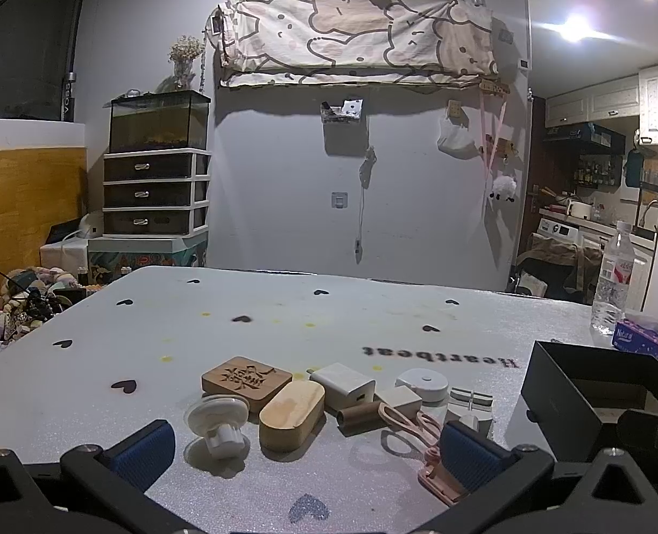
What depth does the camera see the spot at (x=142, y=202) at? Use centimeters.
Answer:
Approximately 118.6 centimeters.
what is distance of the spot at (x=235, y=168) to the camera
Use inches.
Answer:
Approximately 54.3 inches.
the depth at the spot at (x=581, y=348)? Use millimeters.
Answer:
Approximately 406 millimeters.
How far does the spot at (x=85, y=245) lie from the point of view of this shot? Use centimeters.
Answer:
Approximately 114.1 centimeters.
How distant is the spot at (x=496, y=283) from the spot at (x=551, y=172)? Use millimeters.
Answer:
Approximately 2481 millimeters.
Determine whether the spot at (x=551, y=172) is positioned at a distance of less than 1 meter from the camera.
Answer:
No.
